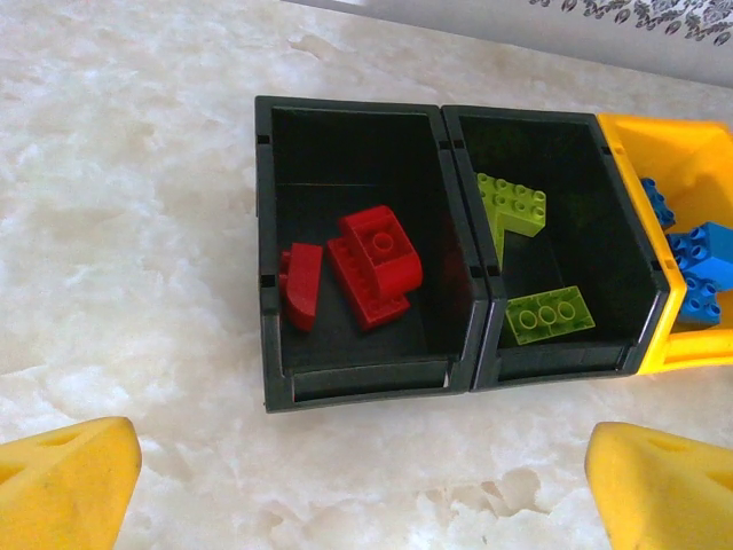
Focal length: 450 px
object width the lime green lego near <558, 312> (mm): 31
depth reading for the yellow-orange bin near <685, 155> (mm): 359
